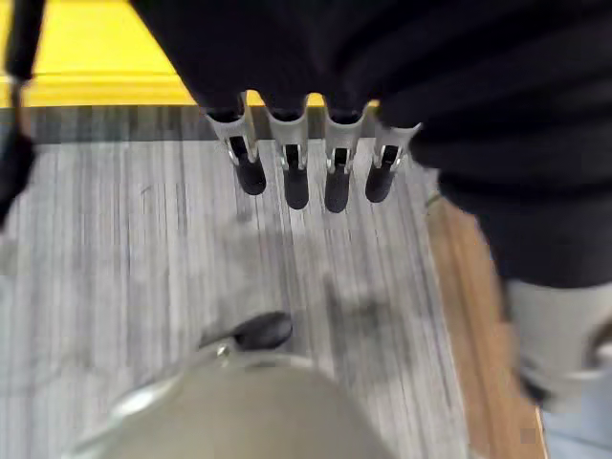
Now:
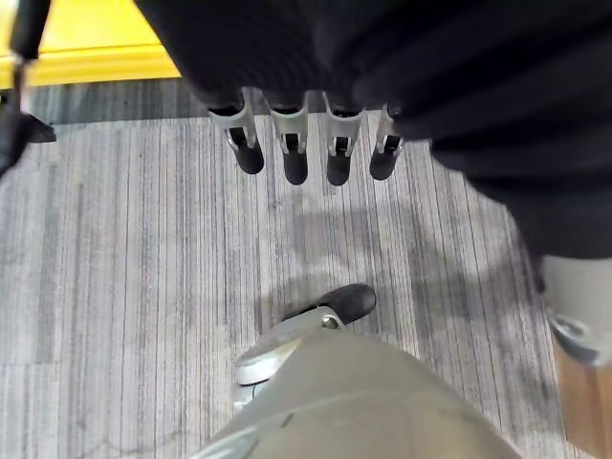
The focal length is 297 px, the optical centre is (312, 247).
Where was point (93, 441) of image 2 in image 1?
out of view
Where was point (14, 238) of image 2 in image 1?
out of view
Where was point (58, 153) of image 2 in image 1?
out of view
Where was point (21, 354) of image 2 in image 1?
out of view
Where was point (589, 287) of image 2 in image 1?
moved
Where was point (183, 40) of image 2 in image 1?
on the gripper
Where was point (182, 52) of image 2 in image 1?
on the gripper
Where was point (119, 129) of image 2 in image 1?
hidden
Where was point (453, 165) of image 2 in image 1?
on the gripper
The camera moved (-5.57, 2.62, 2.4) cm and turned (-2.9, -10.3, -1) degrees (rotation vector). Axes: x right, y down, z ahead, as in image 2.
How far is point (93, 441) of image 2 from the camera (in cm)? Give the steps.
In image 1: out of view, so can't triangulate
Depth ≈ 54.9 cm
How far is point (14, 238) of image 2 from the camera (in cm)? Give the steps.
In image 1: out of view, so can't triangulate
Depth ≈ 60.2 cm
